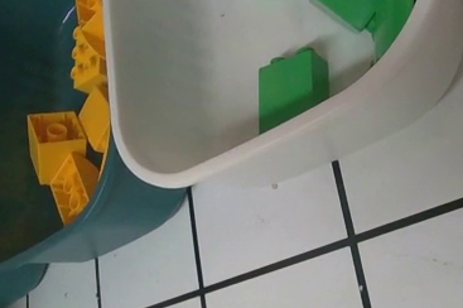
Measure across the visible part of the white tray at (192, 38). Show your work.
Actual size: about 16.4 cm
Edges: (107, 51), (461, 51)
Apparent size = 461 - 107 = 354 px
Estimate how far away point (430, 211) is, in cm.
20.8
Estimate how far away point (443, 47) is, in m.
0.178
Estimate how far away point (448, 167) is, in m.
0.206
